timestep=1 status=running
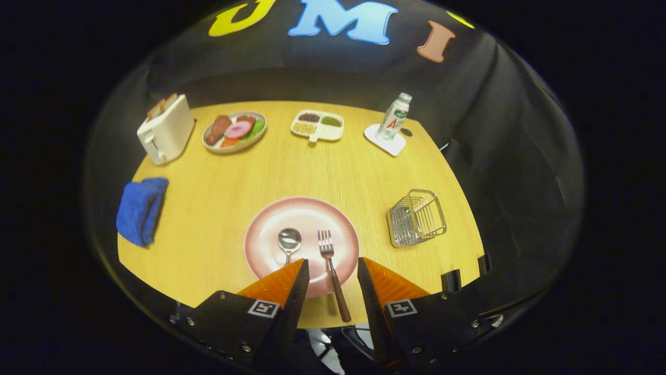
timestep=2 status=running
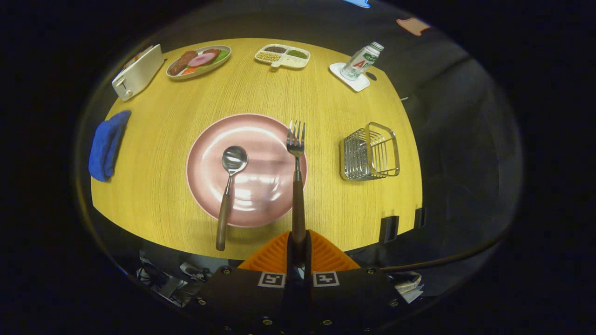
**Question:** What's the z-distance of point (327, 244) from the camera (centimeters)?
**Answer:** ~10.8 cm

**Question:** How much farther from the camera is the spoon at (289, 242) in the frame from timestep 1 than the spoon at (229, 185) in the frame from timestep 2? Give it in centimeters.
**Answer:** 4.8 cm

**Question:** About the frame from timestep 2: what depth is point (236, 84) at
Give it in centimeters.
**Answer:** ~27.5 cm

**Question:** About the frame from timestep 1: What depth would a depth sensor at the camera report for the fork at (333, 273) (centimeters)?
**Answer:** ~24.8 cm

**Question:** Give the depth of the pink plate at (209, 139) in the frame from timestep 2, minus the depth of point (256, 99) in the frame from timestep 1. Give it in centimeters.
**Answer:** -32.7 cm

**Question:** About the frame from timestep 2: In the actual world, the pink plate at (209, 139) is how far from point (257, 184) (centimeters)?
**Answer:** ~12.1 cm

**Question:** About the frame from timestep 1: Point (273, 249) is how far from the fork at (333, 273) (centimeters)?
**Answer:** ~10.8 cm

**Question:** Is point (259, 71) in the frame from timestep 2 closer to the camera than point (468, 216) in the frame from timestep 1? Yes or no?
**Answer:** Yes

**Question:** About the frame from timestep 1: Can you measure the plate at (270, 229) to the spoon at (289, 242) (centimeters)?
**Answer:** ~4.5 cm

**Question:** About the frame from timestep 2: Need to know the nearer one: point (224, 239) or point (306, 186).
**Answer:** Point (224, 239)

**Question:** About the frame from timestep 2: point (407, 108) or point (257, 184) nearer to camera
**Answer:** Point (257, 184)

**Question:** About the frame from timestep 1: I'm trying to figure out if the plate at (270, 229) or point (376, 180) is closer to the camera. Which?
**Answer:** The plate at (270, 229)

